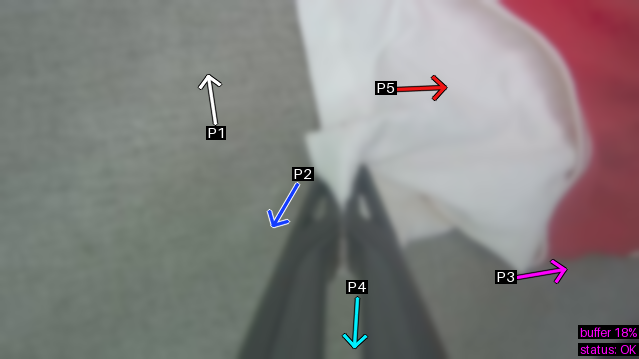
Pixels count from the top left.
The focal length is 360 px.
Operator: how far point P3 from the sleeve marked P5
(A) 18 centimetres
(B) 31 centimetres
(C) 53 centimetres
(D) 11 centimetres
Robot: D
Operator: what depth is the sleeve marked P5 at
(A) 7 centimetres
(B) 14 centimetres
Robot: B
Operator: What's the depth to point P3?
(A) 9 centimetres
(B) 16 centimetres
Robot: B
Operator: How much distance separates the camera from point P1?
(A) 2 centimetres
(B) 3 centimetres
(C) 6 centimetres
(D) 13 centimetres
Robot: D
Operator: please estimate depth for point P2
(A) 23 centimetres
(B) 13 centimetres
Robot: B
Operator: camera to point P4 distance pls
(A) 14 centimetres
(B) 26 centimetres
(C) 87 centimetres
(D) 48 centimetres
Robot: A
